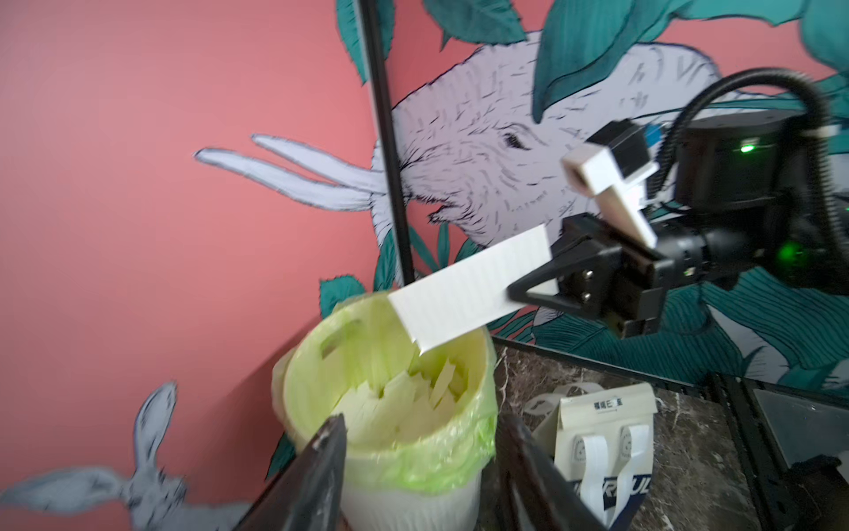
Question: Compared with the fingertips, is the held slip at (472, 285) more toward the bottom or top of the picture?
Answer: Top.

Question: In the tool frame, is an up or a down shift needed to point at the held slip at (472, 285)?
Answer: Down.

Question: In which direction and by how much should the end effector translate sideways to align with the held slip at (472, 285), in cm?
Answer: Right: 4.8cm.

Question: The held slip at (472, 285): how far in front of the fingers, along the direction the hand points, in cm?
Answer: 15.6cm.

